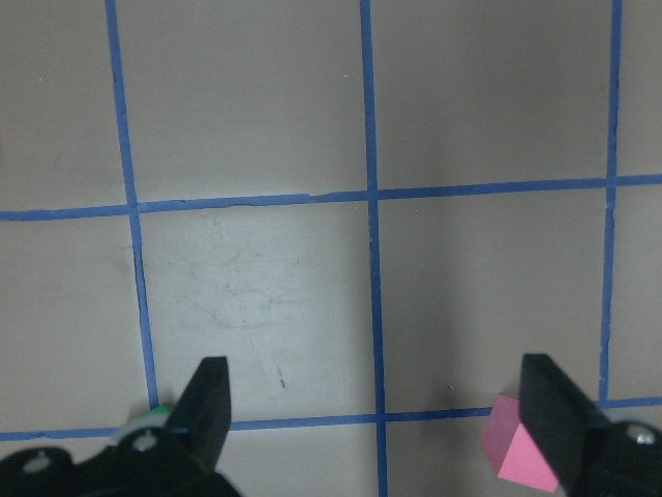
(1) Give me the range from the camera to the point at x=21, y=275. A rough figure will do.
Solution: Approximately 19 inches.
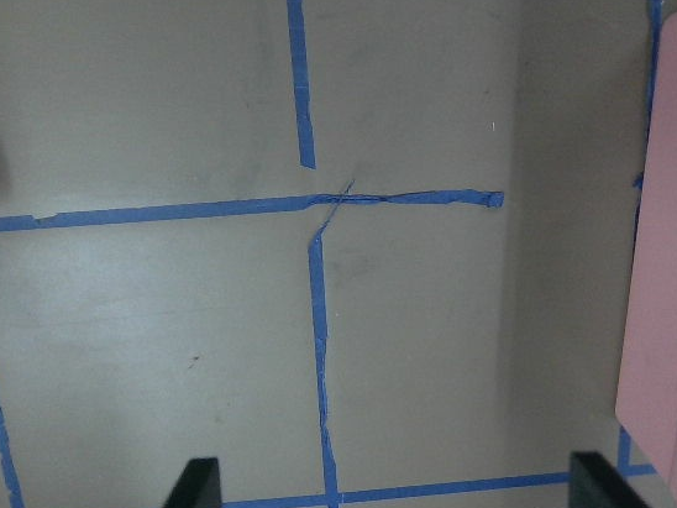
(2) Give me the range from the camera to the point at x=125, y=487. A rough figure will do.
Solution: Approximately 17 inches.
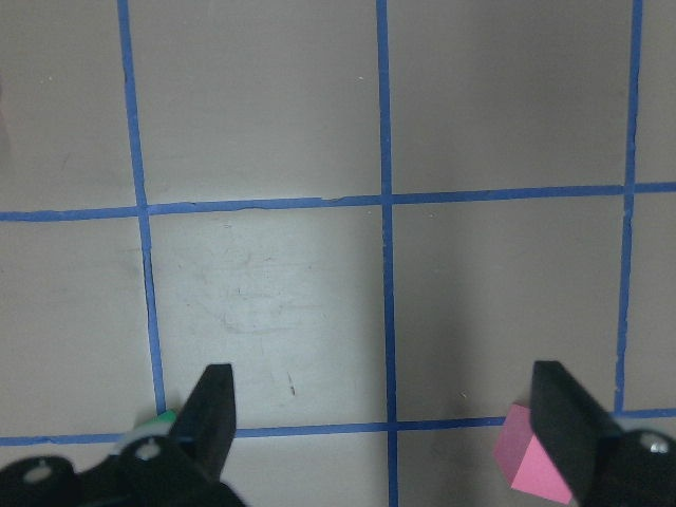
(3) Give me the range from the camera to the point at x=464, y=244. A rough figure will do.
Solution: Approximately 19 inches.
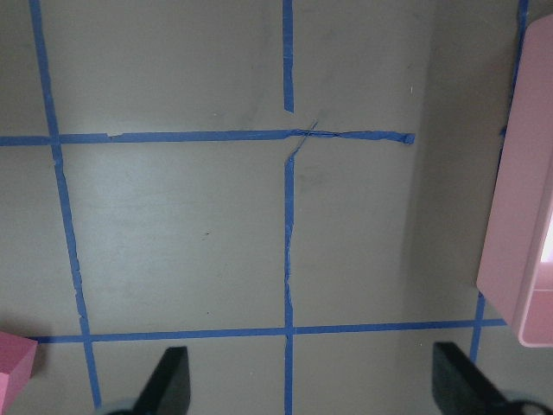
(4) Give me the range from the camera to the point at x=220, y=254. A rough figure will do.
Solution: Approximately 18 inches.
